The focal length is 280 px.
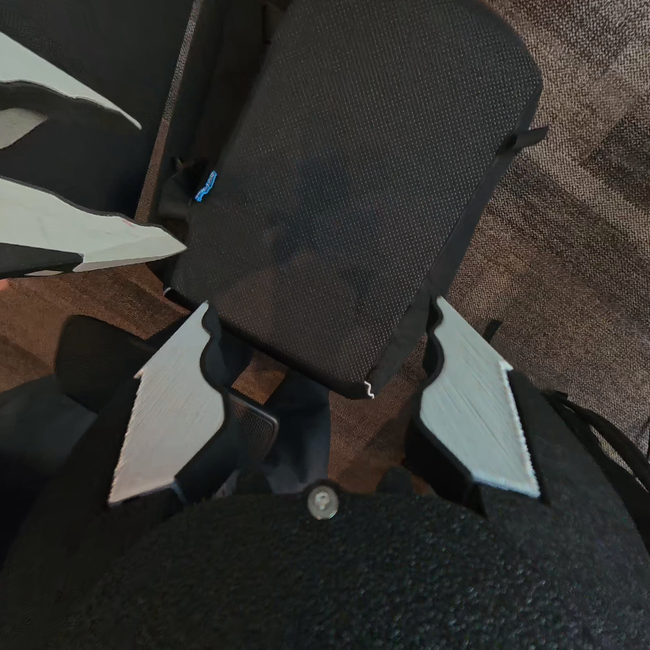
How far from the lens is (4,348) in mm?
1106

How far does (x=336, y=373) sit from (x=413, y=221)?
0.660ft

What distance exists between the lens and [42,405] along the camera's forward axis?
27.6cm

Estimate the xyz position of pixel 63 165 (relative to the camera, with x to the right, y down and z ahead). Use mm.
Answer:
(-284, -174, 303)

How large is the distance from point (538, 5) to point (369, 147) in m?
0.792

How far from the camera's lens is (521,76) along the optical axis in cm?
29.7

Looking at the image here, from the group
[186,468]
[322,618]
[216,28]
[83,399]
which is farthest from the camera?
[216,28]

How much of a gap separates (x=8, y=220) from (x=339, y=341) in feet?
0.923

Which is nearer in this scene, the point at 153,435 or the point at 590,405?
the point at 153,435

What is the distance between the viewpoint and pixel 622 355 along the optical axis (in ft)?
2.763

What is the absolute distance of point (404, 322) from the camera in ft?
1.118

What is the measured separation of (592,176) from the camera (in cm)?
73.0

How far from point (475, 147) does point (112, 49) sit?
0.402 meters

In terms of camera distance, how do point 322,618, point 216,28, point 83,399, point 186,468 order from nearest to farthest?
point 322,618 < point 186,468 < point 83,399 < point 216,28

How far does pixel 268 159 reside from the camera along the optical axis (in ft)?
1.037

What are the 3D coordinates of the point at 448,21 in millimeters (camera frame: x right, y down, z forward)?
(132, -323, 296)

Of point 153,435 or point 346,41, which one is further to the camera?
point 346,41

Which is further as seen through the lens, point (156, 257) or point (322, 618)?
point (156, 257)

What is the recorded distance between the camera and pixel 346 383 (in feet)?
1.146

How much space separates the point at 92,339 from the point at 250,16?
0.433 m

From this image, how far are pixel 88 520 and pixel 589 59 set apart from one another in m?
1.140

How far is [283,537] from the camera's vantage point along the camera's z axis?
47 millimetres

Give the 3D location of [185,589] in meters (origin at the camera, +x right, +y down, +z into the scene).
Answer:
(-0.021, 0.039, 0.042)
